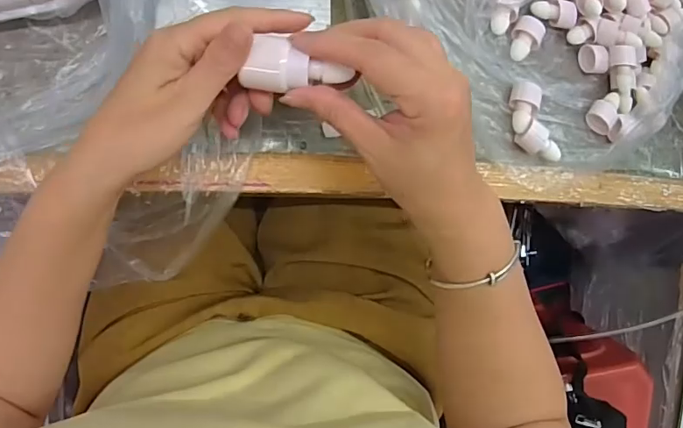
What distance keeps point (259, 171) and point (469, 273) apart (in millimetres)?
160

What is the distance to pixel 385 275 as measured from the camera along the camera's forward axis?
47.1 centimetres

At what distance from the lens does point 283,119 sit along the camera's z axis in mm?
404

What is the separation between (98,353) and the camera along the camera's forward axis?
1.456ft

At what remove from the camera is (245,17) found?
277 mm

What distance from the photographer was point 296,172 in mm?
379

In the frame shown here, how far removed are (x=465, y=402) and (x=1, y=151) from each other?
1.220 ft

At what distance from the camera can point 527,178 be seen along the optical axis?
0.410 metres

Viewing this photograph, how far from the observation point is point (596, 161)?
1.415 ft

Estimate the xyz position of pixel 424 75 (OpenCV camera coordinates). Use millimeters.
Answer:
(41, -67, 254)

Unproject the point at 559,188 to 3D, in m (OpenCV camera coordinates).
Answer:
(0.180, -0.022, 0.418)

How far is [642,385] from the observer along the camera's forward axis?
0.675m

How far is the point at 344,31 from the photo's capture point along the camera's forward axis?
0.264m

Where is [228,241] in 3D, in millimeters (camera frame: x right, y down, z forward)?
(-102, 25, 482)
